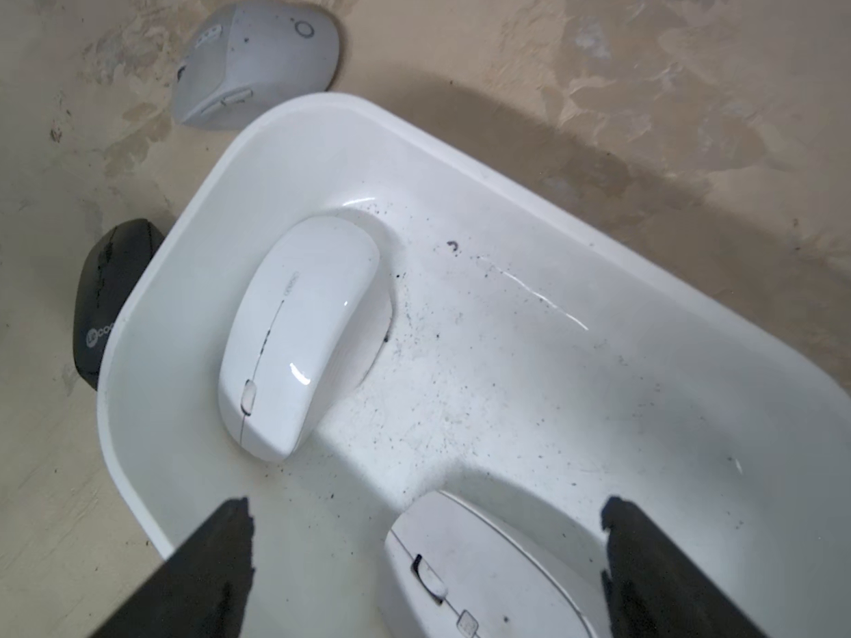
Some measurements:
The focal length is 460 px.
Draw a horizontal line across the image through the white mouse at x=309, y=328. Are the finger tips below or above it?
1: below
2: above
1
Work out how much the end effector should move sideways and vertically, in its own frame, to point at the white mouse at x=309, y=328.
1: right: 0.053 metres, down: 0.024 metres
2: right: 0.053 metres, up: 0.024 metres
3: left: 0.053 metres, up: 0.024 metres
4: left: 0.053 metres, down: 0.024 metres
4
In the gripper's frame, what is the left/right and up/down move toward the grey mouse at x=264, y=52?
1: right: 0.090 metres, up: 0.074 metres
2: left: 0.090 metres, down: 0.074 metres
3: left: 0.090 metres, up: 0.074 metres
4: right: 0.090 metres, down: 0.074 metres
3
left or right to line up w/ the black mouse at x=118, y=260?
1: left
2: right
1
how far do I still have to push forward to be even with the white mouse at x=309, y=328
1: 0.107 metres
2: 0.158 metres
1
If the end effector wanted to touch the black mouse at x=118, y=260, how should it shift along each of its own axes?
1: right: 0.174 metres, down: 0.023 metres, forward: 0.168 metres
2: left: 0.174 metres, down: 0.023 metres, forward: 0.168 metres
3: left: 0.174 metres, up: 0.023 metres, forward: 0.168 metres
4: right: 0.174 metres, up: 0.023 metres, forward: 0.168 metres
2
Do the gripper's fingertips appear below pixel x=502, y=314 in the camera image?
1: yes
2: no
1
